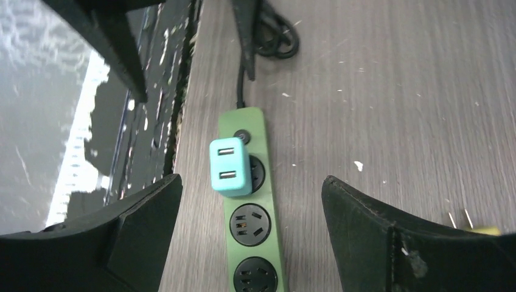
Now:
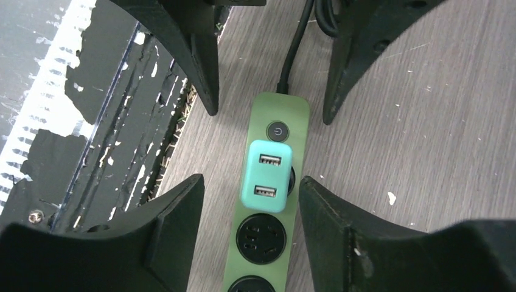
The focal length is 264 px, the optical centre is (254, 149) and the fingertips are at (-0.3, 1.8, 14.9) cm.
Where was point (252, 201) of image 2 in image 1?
[220, 185]
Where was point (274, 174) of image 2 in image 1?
[231, 160]
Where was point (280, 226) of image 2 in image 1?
[263, 210]
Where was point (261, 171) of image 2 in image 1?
[221, 161]
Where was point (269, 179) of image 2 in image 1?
[228, 165]
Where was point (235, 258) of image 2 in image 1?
[233, 246]
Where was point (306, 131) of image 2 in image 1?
[264, 130]
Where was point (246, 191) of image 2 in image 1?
[213, 179]
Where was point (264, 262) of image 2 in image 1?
[257, 243]
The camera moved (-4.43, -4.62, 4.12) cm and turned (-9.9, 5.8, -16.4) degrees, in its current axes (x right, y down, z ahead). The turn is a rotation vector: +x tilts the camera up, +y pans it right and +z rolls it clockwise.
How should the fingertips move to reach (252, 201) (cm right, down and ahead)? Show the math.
Match in image 1: (220, 185)
Lens distortion: small
With the camera's turn undone = (220, 185) rotated by (9.9, -5.8, 16.4) degrees = (190, 125)
Shift in y = 125 − 201 = -76 px
Pixels from centre = 125 − 149 = -24 px
Depth = (focal length × move down − pixels from centre × move ahead) / shift = (264 × (-4.62) − (-24) × 4.12) / (-76) = (-1219.68 − (-98.88)) / (-76) = -1120.8 / (-76) = 14.7 cm
Right of the camera = (x − centre x) × depth / focal length = (252 − 254) × 14.7 / 264 = -0.1 cm
Down from the camera = (y − centre y) × depth / focal length = (201 − 149) × 14.7 / 264 = 2.9 cm
Offset = (right, down, depth) − fingertips = (-0.1, 2.9, 14.7) − (-0.3, 1.8, 14.9) = (0.2, 1.1, -0.2) cm
If I closed now, would that point be between the fingertips? yes
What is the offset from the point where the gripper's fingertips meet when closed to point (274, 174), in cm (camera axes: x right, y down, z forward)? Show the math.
Match in image 1: (231, 160)
Lens distortion: small
With the camera's turn undone = (231, 160) rotated by (9.9, -5.8, 16.4) degrees = (208, 104)
Shift in y = 104 − 174 = -70 px
Pixels from centre = 104 − 149 = -45 px
Depth = (focal length × move down − pixels from centre × move ahead) / shift = (264 × (-4.62) − (-45) × 4.12) / (-70) = (-1219.68 − (-185.4)) / (-70) = -1034.28 / (-70) = 14.8 cm
Right of the camera = (x − centre x) × depth / focal length = (274 − 254) × 14.8 / 264 = 1.1 cm
Down from the camera = (y − centre y) × depth / focal length = (174 − 149) × 14.8 / 264 = 1.4 cm
Offset = (right, down, depth) − fingertips = (1.1, 1.4, 14.8) − (-0.3, 1.8, 14.9) = (1.4, -0.4, -0.1) cm
If I closed now, would that point be between the fingertips? yes
